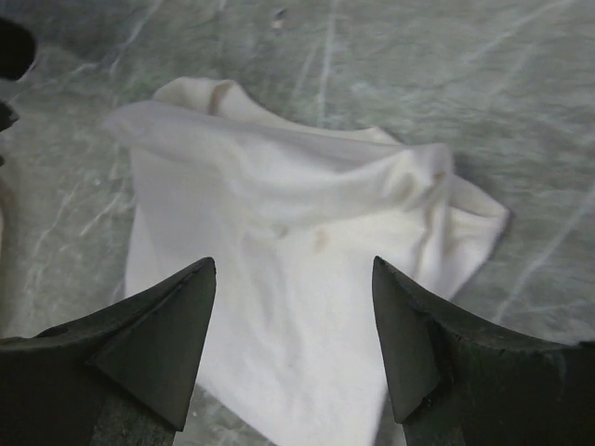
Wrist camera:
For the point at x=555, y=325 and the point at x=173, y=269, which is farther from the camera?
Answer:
point at x=173, y=269
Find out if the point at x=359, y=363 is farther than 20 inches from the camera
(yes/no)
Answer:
No.
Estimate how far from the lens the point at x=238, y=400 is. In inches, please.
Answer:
11.1
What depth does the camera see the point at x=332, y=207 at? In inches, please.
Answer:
8.9
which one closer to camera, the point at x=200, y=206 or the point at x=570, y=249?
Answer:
point at x=570, y=249
